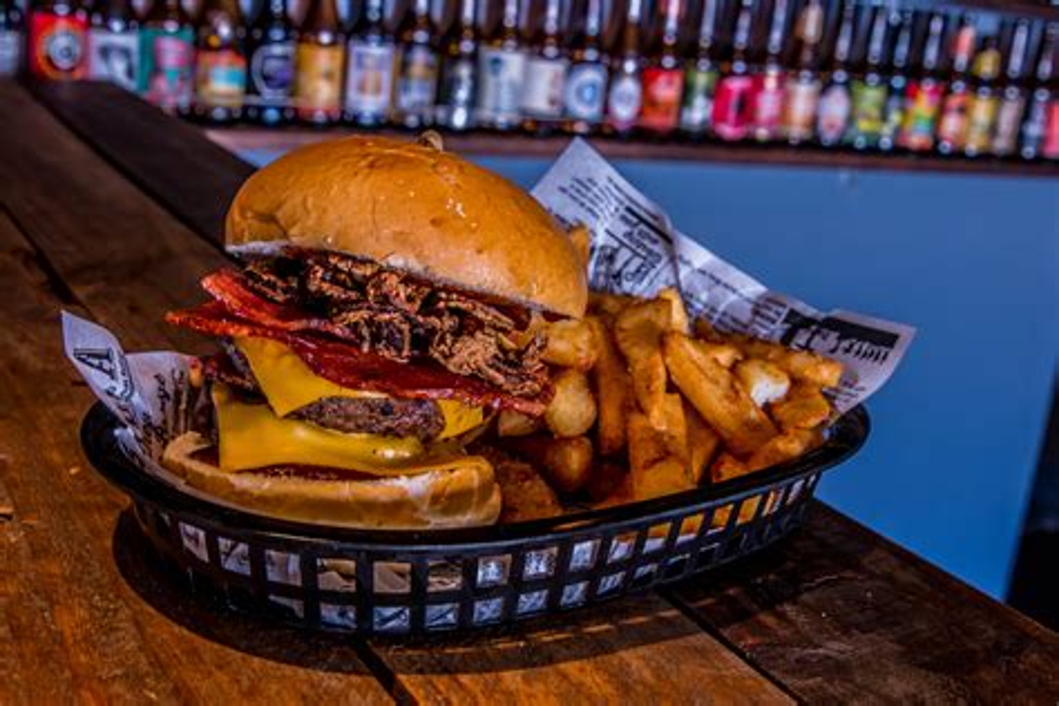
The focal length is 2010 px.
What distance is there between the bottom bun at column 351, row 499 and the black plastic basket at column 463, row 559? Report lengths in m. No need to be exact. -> Just about 0.05 meters.
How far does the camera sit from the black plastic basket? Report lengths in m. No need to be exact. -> The black plastic basket sits about 0.57 meters away.
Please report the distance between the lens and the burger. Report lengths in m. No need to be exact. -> Approximately 0.62 meters.
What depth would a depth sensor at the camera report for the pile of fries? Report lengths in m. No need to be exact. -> Looks like 0.69 meters.
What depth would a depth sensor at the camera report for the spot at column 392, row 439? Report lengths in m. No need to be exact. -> 0.63 meters.
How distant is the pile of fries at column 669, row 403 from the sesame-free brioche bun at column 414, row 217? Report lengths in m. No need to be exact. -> About 0.12 meters, straight-line.
